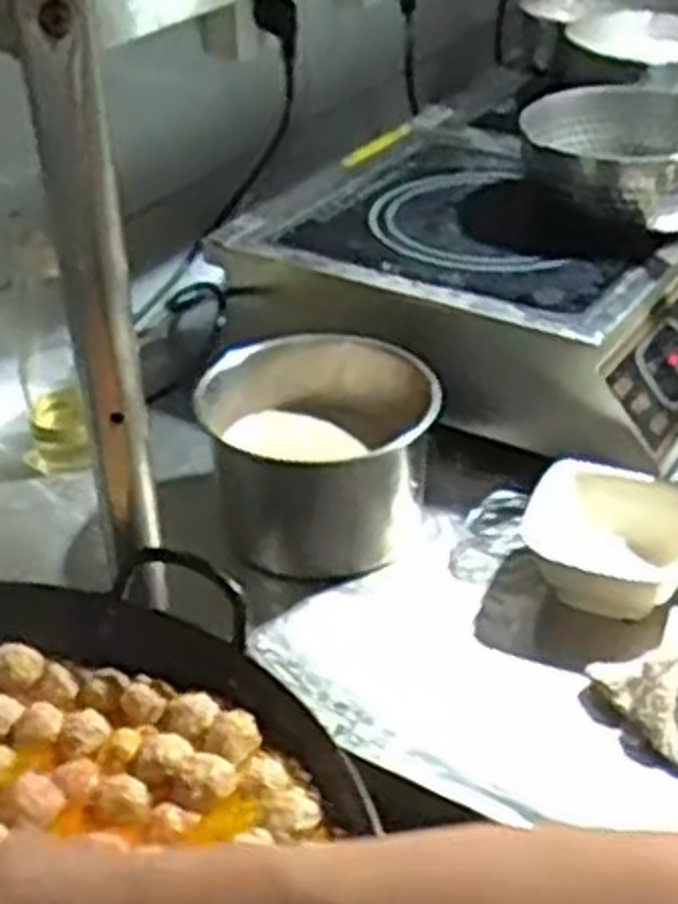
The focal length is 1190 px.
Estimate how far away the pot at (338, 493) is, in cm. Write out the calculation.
Edges: (192, 410), (441, 410)
True span ≈ 18.6 cm
Span in the image = 441 − 192 = 249 px
Depth = focal length × true span / span in the image = 1190 × 18.6 / 249 = 88.9 cm
